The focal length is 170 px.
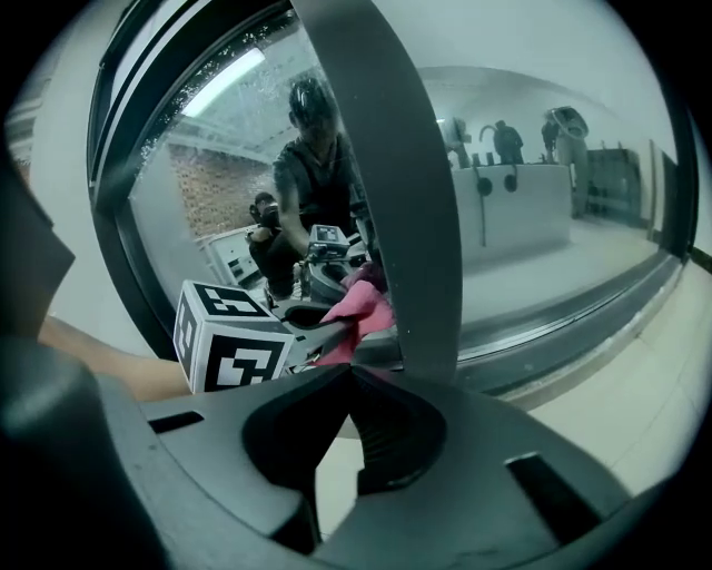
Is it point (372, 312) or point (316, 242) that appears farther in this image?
point (316, 242)

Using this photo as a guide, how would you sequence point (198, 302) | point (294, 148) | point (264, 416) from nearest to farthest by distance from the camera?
1. point (264, 416)
2. point (198, 302)
3. point (294, 148)

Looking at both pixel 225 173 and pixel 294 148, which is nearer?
pixel 294 148

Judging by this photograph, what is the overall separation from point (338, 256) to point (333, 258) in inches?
0.53

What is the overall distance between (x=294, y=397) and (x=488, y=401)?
0.273 ft

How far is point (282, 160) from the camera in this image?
0.557m

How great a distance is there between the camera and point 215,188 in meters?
1.952

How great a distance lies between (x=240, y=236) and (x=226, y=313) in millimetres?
2325

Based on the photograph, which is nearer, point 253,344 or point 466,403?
point 466,403

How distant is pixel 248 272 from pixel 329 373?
2.287 m

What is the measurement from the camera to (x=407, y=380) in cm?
8.0

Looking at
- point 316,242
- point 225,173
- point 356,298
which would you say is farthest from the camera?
point 225,173

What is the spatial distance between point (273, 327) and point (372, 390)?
0.267 feet

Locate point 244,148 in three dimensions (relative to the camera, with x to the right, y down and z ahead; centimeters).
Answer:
(-220.7, -267.6, 244.9)

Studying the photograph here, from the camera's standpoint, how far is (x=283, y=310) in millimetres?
198

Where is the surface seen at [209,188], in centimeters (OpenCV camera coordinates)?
(-219.1, -141.6, 185.9)

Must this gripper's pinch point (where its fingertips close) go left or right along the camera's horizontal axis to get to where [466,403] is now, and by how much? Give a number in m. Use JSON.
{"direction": "right", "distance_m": 0.053}

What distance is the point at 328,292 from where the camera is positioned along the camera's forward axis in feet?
0.980

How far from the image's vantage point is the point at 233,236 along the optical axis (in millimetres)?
1764

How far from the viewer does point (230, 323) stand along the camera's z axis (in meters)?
0.089

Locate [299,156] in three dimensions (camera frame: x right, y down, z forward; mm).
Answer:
(-224, -516, 573)

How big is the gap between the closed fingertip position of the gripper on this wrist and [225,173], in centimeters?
351.5

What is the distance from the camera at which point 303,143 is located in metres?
0.545

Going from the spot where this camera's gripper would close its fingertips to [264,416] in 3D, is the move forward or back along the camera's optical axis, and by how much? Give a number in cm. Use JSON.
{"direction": "back", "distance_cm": 6.0}

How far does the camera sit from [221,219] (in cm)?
206.6

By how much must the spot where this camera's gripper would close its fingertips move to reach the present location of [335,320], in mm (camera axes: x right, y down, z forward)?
(-18, -4, 105)

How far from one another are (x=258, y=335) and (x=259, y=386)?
43 millimetres
